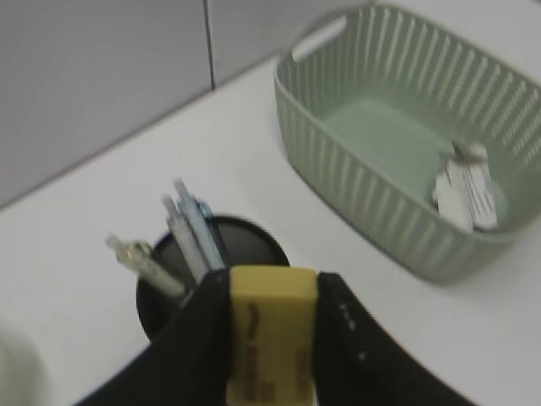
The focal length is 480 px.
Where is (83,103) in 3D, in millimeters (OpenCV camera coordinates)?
(-149, -80, 379)

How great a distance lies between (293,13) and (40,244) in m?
0.323

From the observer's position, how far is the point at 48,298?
34.8cm

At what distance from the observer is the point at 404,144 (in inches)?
17.43

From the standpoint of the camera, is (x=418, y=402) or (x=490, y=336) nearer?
(x=418, y=402)

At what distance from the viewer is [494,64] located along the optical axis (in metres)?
0.379

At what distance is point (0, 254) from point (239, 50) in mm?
275

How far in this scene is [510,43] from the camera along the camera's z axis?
53.3 cm

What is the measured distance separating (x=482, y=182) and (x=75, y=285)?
1.057 ft

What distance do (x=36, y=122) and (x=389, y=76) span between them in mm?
306

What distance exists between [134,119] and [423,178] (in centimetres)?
26.0

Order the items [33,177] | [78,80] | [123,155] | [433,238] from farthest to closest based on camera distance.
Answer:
[123,155]
[33,177]
[78,80]
[433,238]

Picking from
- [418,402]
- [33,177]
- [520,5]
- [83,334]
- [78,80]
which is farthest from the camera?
[520,5]

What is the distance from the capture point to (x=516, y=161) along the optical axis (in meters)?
0.401

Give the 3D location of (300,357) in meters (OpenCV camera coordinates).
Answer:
(0.007, 0.035, 0.111)

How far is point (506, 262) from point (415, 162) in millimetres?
109

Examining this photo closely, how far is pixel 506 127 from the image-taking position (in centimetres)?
39.7

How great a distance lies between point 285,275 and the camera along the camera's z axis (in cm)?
11.2

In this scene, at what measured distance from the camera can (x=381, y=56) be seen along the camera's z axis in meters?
0.436

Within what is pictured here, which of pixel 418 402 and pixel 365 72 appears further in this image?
pixel 365 72

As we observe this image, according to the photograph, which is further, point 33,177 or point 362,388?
point 33,177

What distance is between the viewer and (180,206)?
0.259m

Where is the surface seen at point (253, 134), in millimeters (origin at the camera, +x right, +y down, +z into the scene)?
(-16, -64, 446)
